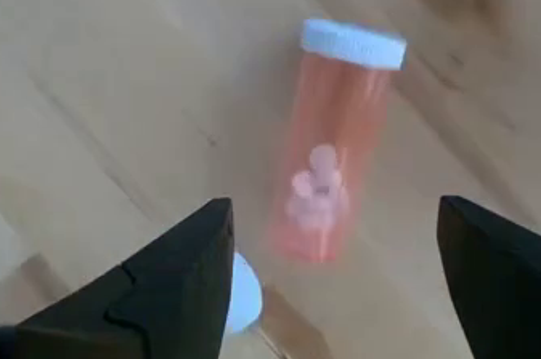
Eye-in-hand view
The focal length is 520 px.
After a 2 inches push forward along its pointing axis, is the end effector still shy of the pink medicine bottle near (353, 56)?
no
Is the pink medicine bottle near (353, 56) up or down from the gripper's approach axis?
up
